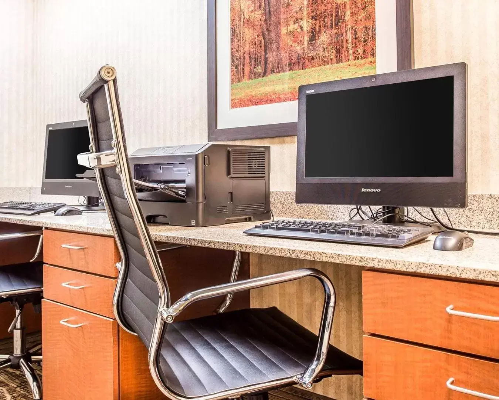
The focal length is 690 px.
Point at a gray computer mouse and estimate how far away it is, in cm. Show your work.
Location: (452, 241)
Edge pixels: (433, 242), (473, 240)
Apparent span = √((473 − 433)² + (242 − 240)²) = 40 px
Actual span ≈ 9.2 cm
Depth = focal length × actual span ÷ apparent span = 690 × 9.2 ÷ 40 = 158.7 cm
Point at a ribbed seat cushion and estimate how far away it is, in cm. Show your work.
Location: (242, 352)
Edge pixels: (161, 355), (360, 361)
Apparent span = √((360 − 161)² + (361 − 355)²) = 199 px
Actual span ≈ 49.4 cm
Depth = focal length × actual span ÷ apparent span = 690 × 49.4 ÷ 199 = 171.3 cm
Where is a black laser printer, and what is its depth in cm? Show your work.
Location: (203, 184)
Edge pixels: (134, 182), (269, 185)
Apparent span = √((269 − 134)² + (185 − 182)²) = 135 px
Actual span ≈ 42.3 cm
Depth = focal length × actual span ÷ apparent span = 690 × 42.3 ÷ 135 = 216.2 cm
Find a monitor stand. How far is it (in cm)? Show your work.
Location: (401, 222)
Edge pixels: (382, 210), (445, 230)
Apparent span = √((445 − 382)² + (230 − 210)²) = 66 px
Actual span ≈ 18.6 cm
Depth = focal length × actual span ÷ apparent span = 690 × 18.6 ÷ 66 = 194.5 cm
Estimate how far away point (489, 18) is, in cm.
198.2
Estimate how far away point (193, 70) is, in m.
2.794
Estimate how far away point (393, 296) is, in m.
1.493
